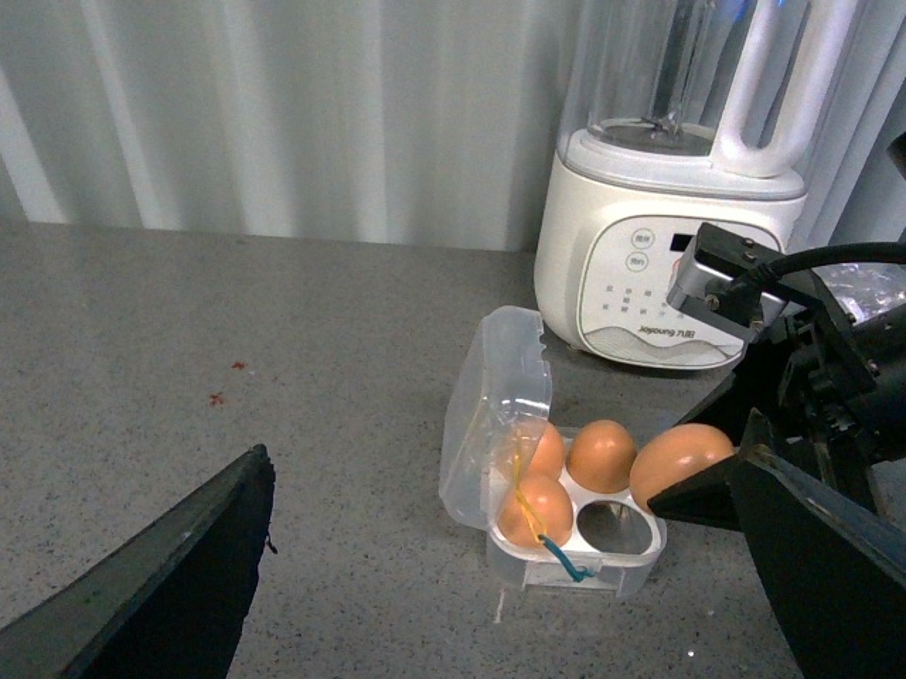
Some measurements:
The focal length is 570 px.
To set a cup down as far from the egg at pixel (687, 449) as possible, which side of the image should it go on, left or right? Left
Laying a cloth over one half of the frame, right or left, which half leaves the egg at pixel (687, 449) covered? Right
